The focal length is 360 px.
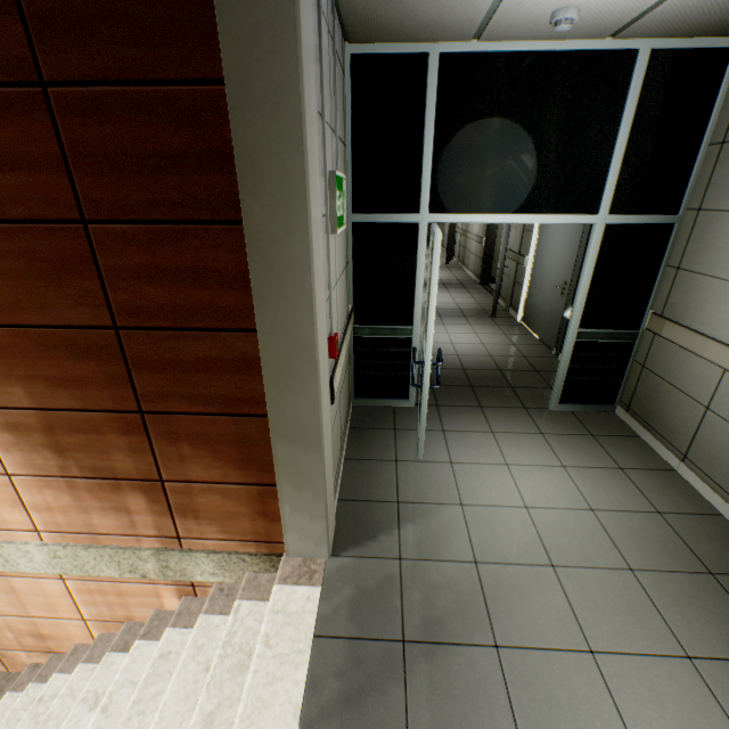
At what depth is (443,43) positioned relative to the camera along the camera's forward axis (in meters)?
2.83

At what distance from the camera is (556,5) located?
7.45 ft

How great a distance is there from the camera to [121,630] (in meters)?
2.85

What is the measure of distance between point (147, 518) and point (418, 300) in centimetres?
289

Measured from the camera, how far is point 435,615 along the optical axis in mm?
2117

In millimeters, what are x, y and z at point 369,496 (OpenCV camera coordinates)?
(42, 1068, 2959)

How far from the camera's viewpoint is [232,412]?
6.66ft

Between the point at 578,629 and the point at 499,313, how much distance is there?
6.24 metres

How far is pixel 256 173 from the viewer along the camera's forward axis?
1.49 metres

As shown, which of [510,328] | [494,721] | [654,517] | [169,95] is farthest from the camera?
[510,328]

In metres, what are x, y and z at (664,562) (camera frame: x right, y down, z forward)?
(2.00, 1.32, 2.43)

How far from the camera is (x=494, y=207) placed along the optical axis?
10.9 feet

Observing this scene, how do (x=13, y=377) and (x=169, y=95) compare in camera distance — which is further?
(x=13, y=377)

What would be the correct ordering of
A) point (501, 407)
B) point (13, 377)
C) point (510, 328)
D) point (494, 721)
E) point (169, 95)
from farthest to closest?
point (510, 328)
point (501, 407)
point (13, 377)
point (494, 721)
point (169, 95)

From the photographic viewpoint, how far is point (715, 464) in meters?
2.88

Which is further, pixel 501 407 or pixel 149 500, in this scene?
pixel 501 407

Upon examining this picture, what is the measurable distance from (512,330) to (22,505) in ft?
21.8

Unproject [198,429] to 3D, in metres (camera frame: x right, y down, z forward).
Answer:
(-0.95, 0.38, 2.09)

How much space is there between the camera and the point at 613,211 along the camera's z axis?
129 inches

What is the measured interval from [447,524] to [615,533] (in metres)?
1.20

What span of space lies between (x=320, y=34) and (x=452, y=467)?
3091mm

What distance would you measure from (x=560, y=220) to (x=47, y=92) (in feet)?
11.7

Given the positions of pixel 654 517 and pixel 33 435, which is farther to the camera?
pixel 654 517
